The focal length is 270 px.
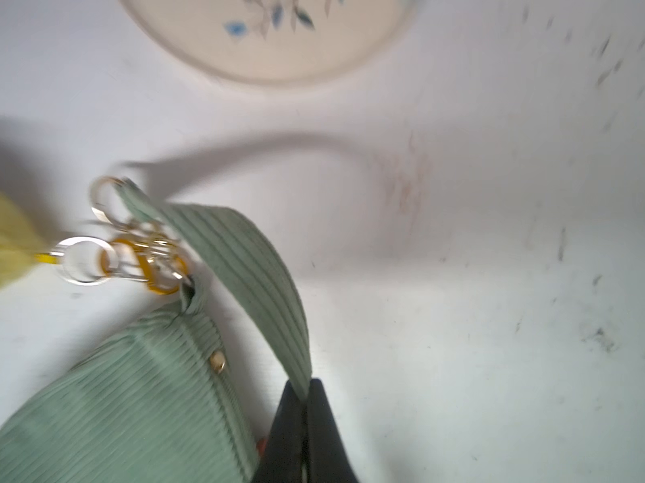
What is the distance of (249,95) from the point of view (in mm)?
167

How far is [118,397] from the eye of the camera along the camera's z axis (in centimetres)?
13.3

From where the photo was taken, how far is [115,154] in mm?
156

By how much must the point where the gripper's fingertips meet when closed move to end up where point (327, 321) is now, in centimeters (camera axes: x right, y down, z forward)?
(0.9, -0.2, 8.0)

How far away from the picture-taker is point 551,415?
198mm

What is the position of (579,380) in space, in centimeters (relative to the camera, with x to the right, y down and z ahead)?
(17.5, 8.9, 20.0)

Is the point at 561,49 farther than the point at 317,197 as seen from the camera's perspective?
Yes

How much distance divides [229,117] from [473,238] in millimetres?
175

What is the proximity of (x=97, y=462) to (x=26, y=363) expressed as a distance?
0.247 feet

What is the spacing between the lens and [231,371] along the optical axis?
0.17 m

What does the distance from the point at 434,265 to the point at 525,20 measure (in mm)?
167

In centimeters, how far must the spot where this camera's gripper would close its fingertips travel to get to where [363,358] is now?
9.2

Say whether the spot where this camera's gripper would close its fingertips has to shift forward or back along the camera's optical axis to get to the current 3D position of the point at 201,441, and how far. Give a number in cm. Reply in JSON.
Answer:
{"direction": "forward", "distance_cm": 4.4}

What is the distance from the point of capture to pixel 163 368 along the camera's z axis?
13.6 centimetres

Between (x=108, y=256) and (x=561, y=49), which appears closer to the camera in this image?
(x=108, y=256)

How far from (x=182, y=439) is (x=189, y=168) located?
0.14 metres

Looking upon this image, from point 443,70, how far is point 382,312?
154 millimetres

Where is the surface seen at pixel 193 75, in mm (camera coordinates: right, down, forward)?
(-81, -97, 162)

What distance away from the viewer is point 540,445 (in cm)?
19.7

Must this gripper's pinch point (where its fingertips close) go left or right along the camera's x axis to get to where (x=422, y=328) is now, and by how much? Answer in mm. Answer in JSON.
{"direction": "right", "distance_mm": 72}

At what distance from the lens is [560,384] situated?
19.8cm

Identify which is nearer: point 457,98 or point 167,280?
point 167,280

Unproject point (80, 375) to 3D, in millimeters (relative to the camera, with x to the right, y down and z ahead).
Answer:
(-125, 65, 131)

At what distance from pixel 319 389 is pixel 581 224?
21.6 cm

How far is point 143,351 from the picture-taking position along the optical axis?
13.5cm
